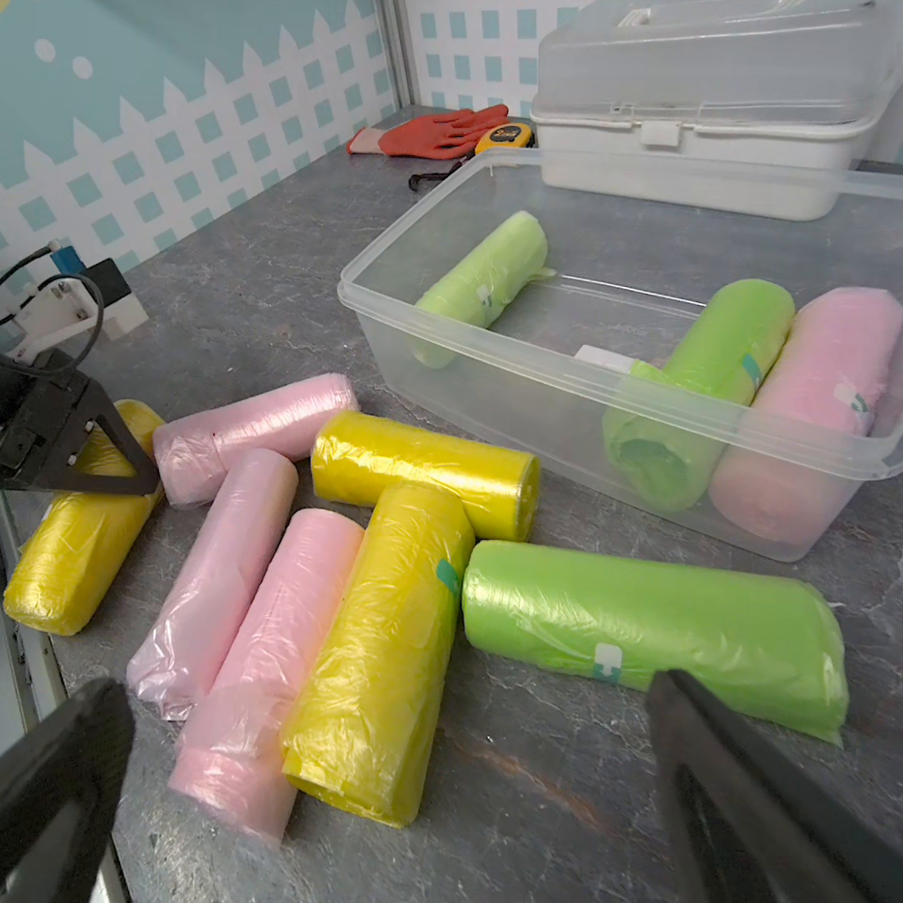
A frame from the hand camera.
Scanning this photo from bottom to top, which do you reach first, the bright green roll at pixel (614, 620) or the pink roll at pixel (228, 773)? The pink roll.
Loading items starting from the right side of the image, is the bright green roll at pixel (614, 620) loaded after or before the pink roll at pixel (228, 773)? Before.
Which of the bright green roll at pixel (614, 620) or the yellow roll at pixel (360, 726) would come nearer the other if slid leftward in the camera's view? The bright green roll.
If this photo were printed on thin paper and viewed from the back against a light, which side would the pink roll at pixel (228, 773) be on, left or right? Right.
